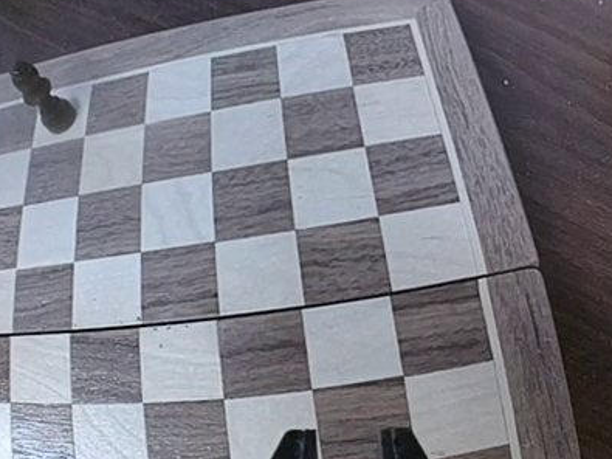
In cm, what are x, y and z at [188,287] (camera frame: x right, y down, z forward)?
(-4.3, 2.2, 19.0)

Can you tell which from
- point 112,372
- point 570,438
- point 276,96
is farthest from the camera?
point 276,96

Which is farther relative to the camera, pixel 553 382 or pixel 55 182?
pixel 55 182

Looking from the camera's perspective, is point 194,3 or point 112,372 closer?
point 112,372

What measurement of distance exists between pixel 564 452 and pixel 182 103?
0.203m

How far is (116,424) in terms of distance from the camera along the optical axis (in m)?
0.176

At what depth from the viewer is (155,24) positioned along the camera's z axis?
0.902 ft

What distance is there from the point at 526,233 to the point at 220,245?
0.367 feet

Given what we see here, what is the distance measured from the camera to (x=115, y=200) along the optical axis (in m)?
0.208

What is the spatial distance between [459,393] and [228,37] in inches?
7.07

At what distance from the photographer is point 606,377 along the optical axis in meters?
0.179

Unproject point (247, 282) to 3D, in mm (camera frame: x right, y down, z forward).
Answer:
(-21, 19, 188)

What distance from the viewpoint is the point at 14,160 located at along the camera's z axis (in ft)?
0.736

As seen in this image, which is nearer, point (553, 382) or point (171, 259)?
point (553, 382)

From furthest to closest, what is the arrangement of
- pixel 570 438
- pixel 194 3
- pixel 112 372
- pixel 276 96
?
1. pixel 194 3
2. pixel 276 96
3. pixel 112 372
4. pixel 570 438

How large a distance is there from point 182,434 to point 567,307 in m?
0.153

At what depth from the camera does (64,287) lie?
197 millimetres

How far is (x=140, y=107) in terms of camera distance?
8.78 inches

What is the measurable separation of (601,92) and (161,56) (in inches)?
8.41

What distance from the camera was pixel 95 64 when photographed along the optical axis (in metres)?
0.238

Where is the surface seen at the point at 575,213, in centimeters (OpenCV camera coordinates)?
(11.4, -0.5, 20.3)

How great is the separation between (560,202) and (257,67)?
14.4cm

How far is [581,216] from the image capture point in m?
0.202
